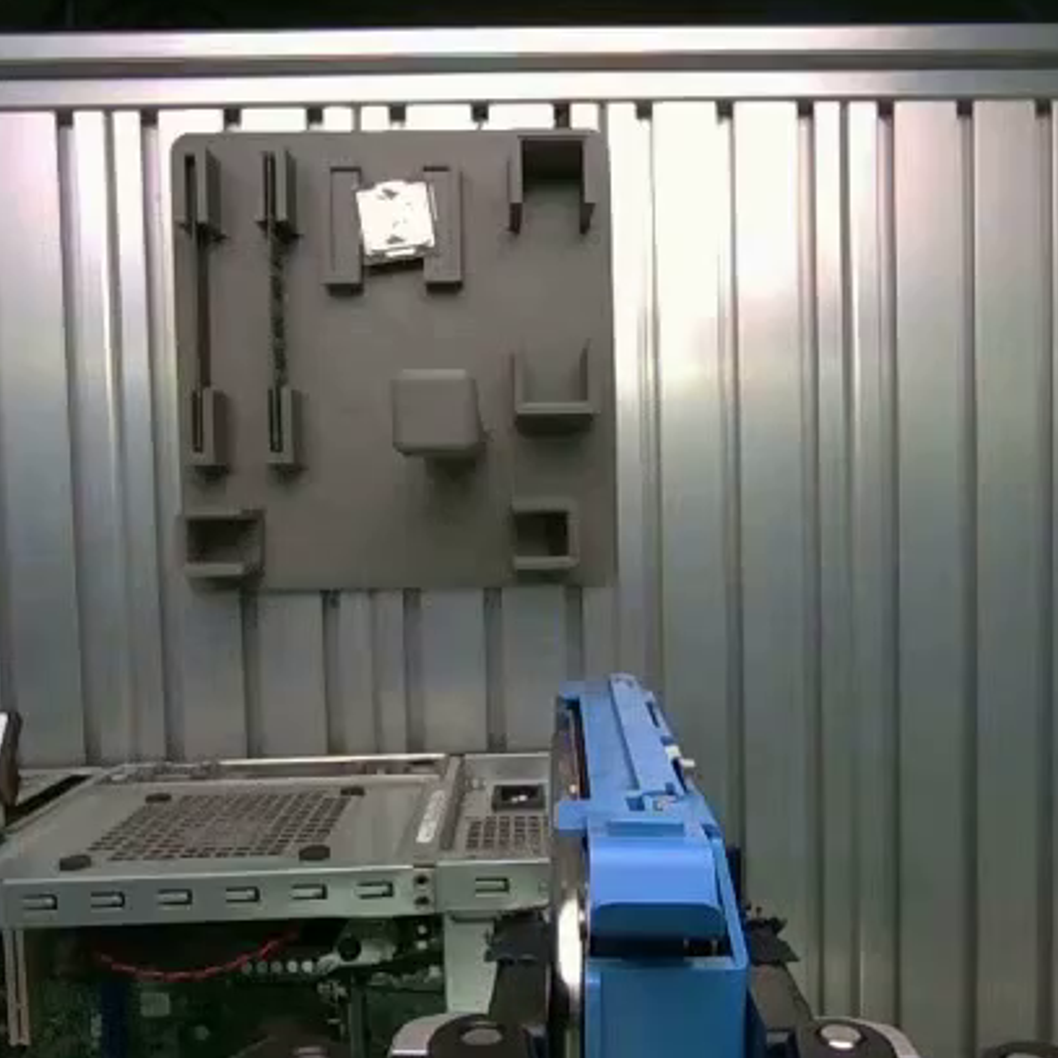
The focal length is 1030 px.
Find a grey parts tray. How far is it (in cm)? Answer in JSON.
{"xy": [399, 399], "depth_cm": 35.6}
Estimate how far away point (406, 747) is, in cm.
50.6
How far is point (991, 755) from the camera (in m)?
0.519
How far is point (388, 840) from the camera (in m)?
0.361
